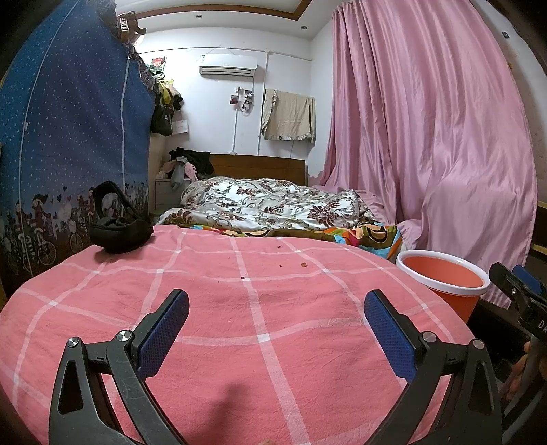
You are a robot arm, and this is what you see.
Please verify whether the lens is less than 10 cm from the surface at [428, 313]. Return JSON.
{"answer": false}
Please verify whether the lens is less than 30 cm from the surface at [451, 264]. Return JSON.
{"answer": false}
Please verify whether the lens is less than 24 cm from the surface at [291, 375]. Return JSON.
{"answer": true}
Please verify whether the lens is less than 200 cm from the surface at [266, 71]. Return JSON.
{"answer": false}
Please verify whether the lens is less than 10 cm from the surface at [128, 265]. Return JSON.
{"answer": false}
